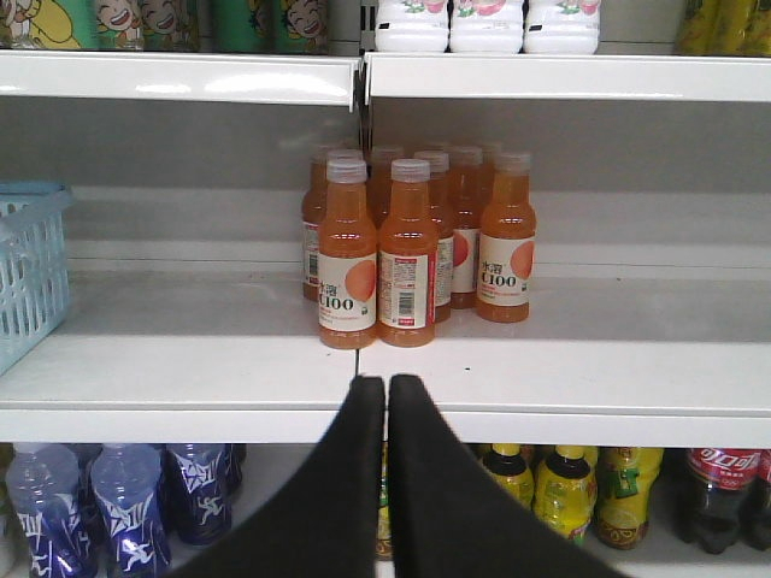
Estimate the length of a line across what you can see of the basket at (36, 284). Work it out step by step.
Physical size ≈ 18.0 cm
Endpoints: (36, 182), (36, 343)
Apparent size = 343 - 182 = 161 px
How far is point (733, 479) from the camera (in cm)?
71.4
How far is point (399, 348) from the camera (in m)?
0.640
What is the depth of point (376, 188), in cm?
65.9
